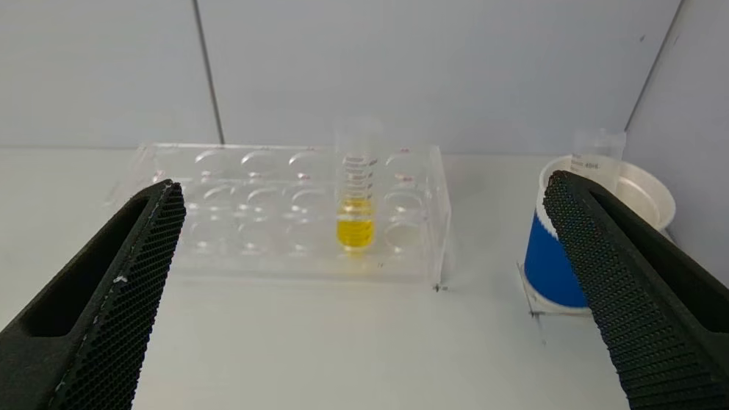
What is the distance between the camera and the spot at pixel (164, 301)? Measure in cm. Number only. 34.1
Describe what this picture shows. Between two black gripper fingers, a clear plastic rack holding a tube of yellow liquid stands on a white surface, with a blue and white cup holding another clear tube to the right.
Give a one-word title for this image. Laboratory
Please give distance of the spot at pixel (164, 301) from the spot at pixel (206, 274). Measure in cm. Number only. 3.7
What is the distance between the yellow tube seen at (356, 206) and the spot at pixel (706, 209), measured point to point? Measure in cm. Number only. 26.4
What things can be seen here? A clear rack, a tube with yellow liquid, a blue and white cup with a clear tube in it, and two black gripper fingers.
Compared to the yellow tube seen at (356, 206), how much farther from the lens is the spot at pixel (706, 209)? Measure in cm. Number only. 4.9
